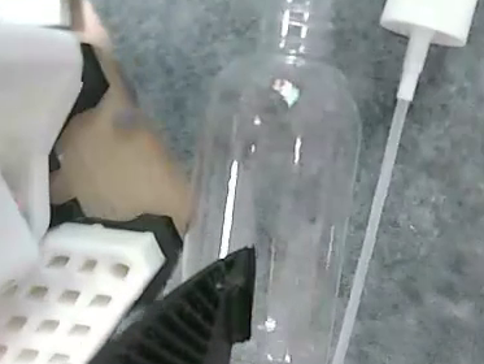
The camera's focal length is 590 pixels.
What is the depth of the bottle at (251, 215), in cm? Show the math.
Real span ≈ 4.7 cm
Endpoints: (194, 208), (346, 229)
Span in the image = sqrt((346 - 194)^2 + (229 - 208)^2) = 153 px
Distance = focal length * real span / span in the image = 590 * 4.7 / 153 = 18.1 cm
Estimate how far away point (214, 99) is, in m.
0.177
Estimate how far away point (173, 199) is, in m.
0.178
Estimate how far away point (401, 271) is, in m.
0.188
